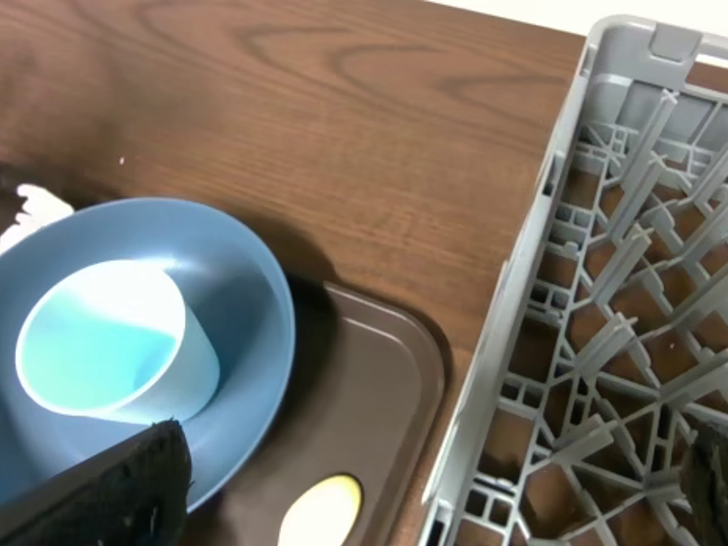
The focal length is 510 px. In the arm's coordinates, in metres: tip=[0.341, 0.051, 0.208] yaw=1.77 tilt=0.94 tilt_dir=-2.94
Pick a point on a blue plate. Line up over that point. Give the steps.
Blue plate: pixel (8, 444)
Spot straight below the gripper: (432, 515)
Offset right in the picture ≈ -0.241 m
Offset up in the picture ≈ 0.040 m
Picture right, in the arm's axes = (cos(yaw), sin(yaw)) = (cos(1.77), sin(1.77)) = (-0.198, 0.980)
Picture up, in the arm's axes = (-sin(yaw), cos(yaw)) = (-0.980, -0.198)
Move = offset right × picture right + offset up × picture up = -0.241 × (-0.198, 0.980) + 0.040 × (-0.980, -0.198) = (0.009, -0.244) m
Goal = tip + move = (0.341, 0.051) + (0.009, -0.244) = (0.350, -0.193) m
Distance to move = √(0.009² + (-0.244)²) = 0.244 m
Lined up already (within 0.02 m)? 0.244 ≥ 0.02, so no
